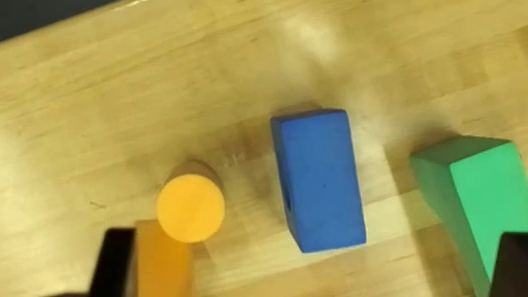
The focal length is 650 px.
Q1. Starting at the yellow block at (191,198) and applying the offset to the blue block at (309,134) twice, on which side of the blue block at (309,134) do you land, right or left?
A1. Right.

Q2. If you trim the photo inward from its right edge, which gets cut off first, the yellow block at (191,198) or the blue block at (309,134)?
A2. The blue block.

